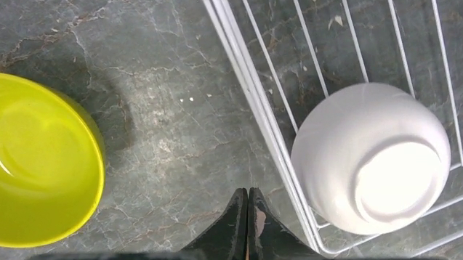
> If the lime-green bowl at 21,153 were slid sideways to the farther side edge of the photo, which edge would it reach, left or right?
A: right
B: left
A
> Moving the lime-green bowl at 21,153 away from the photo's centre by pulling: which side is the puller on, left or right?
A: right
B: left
B
